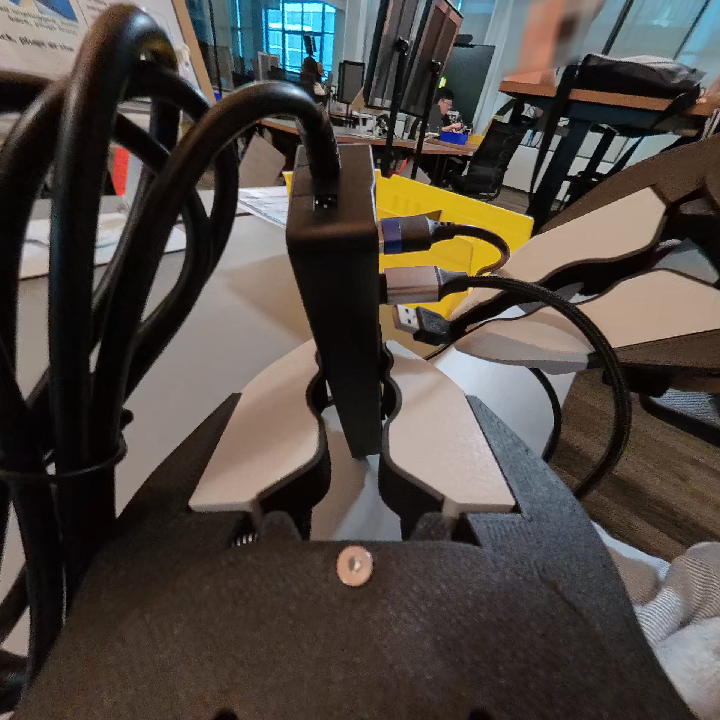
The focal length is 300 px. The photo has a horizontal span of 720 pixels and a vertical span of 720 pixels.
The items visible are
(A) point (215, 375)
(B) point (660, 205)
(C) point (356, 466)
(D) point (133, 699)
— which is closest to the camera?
(D) point (133, 699)

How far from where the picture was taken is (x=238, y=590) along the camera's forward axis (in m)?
0.047

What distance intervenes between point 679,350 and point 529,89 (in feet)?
5.619

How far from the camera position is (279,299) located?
0.354 metres

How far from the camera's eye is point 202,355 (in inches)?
10.46

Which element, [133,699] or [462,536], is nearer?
[133,699]

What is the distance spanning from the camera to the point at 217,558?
51 mm

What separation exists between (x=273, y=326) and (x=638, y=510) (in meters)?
1.379

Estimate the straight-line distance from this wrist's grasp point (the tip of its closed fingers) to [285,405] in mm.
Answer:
63

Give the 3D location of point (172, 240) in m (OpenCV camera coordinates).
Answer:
(-0.263, -0.167, 0.423)

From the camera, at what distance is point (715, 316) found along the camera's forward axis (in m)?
0.100

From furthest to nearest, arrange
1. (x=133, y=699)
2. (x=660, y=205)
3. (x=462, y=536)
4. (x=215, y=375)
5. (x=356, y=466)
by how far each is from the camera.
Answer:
(x=215, y=375) > (x=356, y=466) > (x=660, y=205) > (x=462, y=536) > (x=133, y=699)

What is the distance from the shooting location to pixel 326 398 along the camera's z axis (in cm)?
10.9

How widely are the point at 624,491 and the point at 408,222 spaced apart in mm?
1460

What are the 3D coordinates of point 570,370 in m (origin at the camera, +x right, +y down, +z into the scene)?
(0.092, 0.005, 0.132)

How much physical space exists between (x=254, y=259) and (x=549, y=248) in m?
0.387

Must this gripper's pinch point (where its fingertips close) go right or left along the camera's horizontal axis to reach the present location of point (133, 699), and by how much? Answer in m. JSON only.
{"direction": "left", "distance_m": 0.027}

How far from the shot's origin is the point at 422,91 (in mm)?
1203

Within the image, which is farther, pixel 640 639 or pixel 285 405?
pixel 285 405

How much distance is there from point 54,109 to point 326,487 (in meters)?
0.084

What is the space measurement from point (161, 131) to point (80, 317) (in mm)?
38

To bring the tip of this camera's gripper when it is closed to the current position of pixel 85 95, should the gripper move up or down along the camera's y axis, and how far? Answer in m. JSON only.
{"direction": "up", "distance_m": 0.024}

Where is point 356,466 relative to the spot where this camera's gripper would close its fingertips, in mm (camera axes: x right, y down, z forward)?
(-1, 81, 61)

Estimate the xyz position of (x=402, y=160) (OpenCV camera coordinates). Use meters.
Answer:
(0.568, -2.642, 3.997)

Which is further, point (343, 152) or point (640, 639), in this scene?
point (343, 152)

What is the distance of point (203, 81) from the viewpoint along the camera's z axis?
1.180 ft

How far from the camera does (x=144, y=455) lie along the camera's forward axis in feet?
0.622
